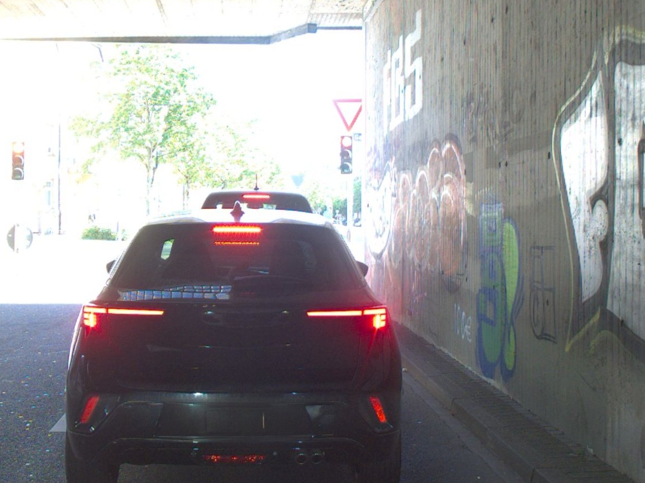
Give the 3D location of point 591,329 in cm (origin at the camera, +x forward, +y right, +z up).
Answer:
(570, 169, -52)

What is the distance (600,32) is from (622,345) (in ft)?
6.06

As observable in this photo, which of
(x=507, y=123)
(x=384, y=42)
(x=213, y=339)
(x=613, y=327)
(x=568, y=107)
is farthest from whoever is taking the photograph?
(x=384, y=42)

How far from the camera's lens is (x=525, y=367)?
7.13m

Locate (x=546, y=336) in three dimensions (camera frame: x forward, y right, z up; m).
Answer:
(6.47, 1.60, -0.65)

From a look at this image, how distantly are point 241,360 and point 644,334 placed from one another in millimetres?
2281

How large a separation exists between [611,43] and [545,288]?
1975 millimetres

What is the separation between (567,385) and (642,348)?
3.73 ft

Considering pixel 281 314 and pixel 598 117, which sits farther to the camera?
pixel 598 117

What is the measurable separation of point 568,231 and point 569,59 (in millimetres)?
1120

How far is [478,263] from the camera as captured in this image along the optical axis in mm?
8460

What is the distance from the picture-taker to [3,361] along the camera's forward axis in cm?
897

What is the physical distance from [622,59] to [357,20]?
11.3 metres

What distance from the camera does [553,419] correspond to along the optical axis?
647 cm

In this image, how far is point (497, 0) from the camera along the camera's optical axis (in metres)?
7.76

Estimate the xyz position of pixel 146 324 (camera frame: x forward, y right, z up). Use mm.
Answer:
(4335, -862, -389)

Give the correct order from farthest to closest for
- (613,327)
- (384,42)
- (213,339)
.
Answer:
(384,42) → (613,327) → (213,339)

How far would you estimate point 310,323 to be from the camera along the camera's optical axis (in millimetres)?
4306

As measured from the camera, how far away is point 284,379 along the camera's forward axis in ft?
13.9

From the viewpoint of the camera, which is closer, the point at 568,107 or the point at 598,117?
the point at 598,117

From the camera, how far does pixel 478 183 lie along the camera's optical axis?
844 centimetres

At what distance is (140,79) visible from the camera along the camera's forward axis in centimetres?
5231

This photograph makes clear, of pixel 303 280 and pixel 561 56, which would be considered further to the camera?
pixel 561 56
